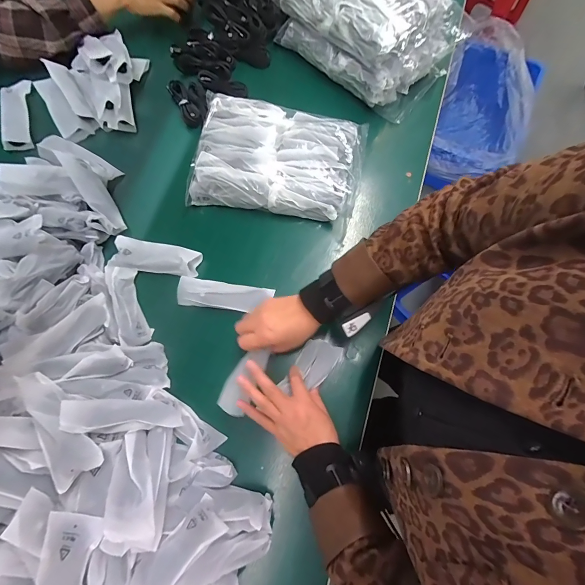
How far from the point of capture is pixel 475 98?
1.497m

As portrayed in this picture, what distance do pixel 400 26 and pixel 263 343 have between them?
0.576m

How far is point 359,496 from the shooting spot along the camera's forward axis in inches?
14.47

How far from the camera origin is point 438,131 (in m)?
1.504

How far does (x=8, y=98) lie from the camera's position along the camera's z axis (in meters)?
0.629

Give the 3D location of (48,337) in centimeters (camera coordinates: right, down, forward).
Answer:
(-34.5, 6.3, 45.4)

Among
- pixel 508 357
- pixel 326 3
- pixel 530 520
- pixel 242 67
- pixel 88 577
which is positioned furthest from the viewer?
pixel 242 67

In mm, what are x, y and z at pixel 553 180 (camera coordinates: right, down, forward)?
(193, -82, 237)

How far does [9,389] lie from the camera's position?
1.360ft

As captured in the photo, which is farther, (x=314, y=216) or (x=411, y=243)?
(x=314, y=216)

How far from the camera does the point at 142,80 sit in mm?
674

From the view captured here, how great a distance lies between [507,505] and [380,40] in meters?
0.651

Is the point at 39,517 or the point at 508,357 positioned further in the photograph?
the point at 39,517

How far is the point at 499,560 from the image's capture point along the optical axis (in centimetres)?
17.3

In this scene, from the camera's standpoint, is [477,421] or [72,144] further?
[72,144]

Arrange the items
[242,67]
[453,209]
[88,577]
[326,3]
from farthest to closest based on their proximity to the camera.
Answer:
[242,67] → [326,3] → [88,577] → [453,209]

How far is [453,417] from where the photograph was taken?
0.745 feet

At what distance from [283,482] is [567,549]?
0.397 metres

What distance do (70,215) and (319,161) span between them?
43.5cm

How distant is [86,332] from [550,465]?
556mm

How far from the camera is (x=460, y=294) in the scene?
262 mm

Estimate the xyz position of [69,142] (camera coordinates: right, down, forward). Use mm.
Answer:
(-429, -288, 617)

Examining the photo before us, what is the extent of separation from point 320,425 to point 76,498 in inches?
12.27
